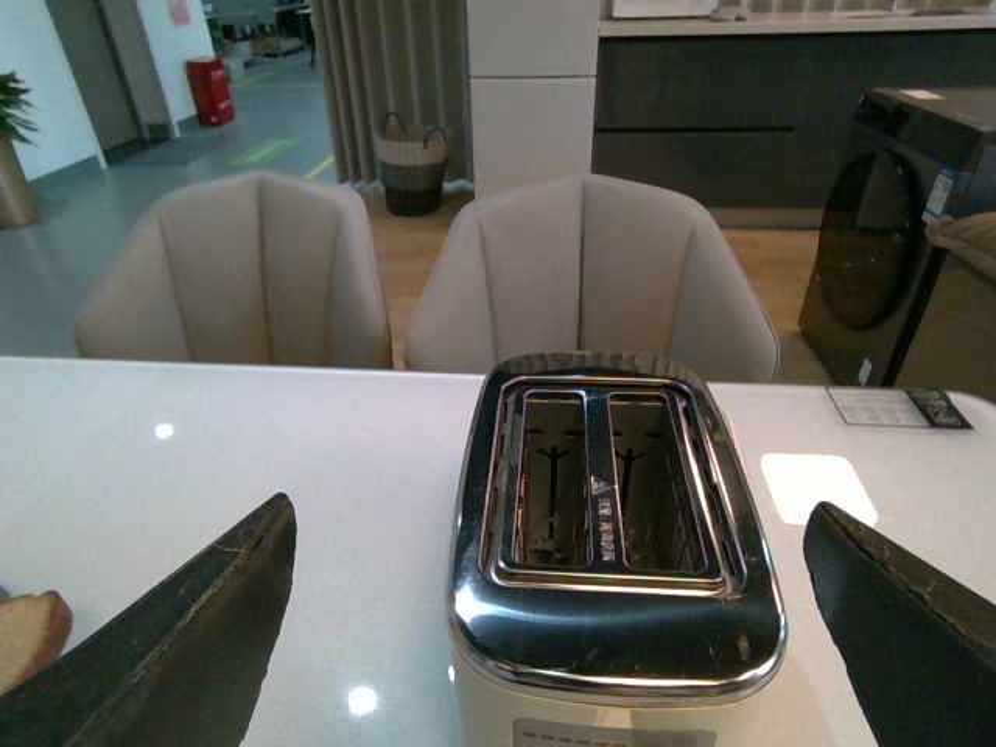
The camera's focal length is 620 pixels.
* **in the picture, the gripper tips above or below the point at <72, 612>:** Above.
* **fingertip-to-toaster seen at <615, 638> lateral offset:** Right 4.0 centimetres.
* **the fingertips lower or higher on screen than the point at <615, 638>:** Higher.
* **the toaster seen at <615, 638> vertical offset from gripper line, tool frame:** Down 15.0 centimetres.
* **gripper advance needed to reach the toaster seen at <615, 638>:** 9.1 centimetres.
